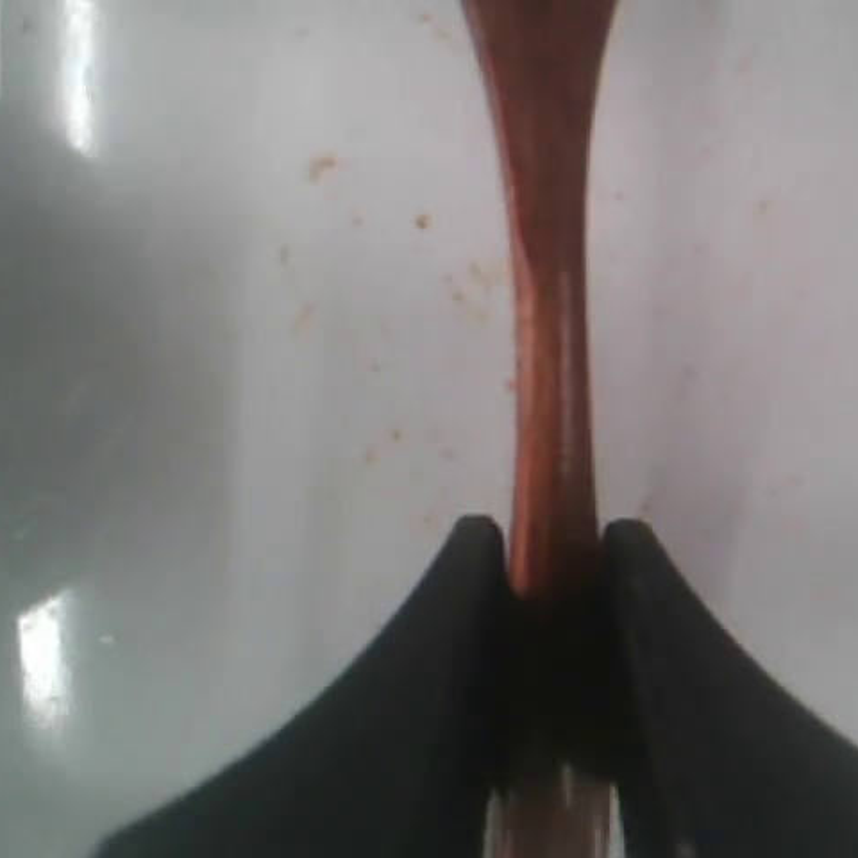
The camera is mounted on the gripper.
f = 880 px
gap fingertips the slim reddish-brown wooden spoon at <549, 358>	41 millimetres
